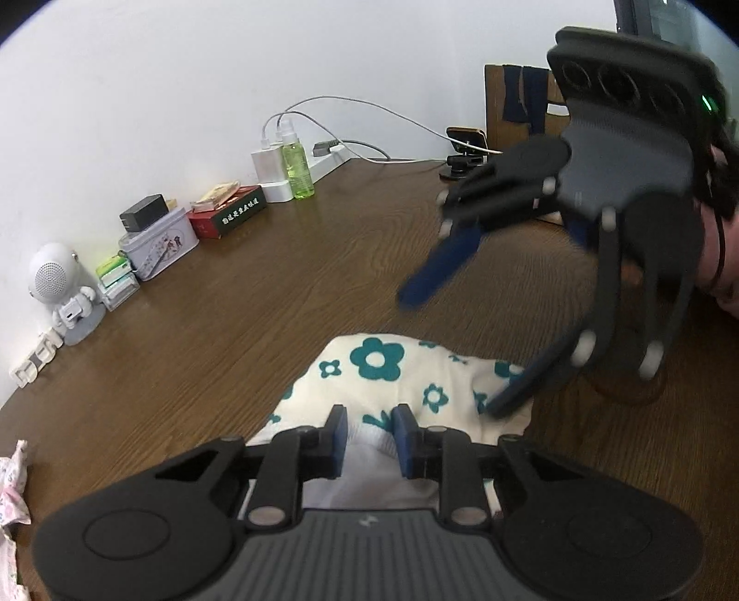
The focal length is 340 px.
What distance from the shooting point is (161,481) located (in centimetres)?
6.1

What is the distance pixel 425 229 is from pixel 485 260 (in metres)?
0.081

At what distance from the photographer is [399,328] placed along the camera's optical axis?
0.753ft

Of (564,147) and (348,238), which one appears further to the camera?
(348,238)

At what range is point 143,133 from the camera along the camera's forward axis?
362 mm

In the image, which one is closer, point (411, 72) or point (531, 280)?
point (531, 280)

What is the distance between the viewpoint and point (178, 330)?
283mm

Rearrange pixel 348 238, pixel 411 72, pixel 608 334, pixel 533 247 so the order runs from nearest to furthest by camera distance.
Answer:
pixel 608 334 → pixel 533 247 → pixel 348 238 → pixel 411 72

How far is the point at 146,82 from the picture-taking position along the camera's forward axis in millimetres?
324

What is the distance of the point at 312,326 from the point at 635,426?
0.221 meters

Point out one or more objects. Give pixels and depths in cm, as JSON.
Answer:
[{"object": "flowered garment", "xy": [393, 378], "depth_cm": 14.6}, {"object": "brown bench", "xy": [259, 277], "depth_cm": 32.1}, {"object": "green bottle", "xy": [295, 168], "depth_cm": 45.6}, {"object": "lidded tin", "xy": [159, 244], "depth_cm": 38.3}]

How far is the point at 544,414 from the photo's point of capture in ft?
0.534

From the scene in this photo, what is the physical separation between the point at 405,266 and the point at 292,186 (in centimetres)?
28.4

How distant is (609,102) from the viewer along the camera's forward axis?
9.6 centimetres

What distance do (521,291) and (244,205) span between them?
1.280 ft

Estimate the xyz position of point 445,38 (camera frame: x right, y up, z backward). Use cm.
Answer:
(22.1, 90.4, -77.0)

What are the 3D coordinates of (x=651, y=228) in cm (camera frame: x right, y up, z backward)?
(9.9, 3.6, -9.0)

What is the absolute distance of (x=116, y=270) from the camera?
35.6 cm
